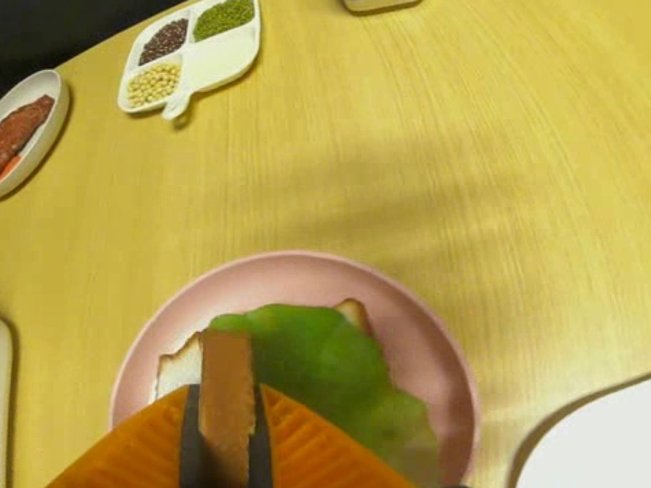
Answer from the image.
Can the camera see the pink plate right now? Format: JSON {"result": true}
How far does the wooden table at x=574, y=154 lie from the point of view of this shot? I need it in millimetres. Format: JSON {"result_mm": 238}
